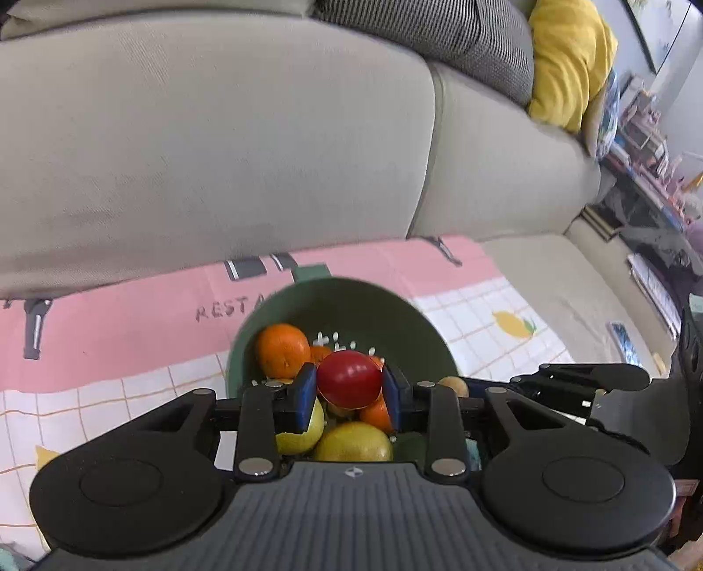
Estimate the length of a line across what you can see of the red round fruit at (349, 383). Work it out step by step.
Physical span ~ 2.4 cm
Edges: (349, 350), (349, 409)
Span in the image = 409 - 350 = 59 px
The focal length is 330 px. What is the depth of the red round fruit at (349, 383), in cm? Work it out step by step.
Depth = focal length * physical span / span in the image = 330 * 2.4 / 59 = 13.4 cm
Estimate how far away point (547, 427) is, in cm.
7.2
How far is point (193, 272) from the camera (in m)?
0.325
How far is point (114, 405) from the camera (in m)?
0.206
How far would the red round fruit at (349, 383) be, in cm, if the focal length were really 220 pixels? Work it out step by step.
Depth = focal length * physical span / span in the image = 220 * 2.4 / 59 = 8.9 cm
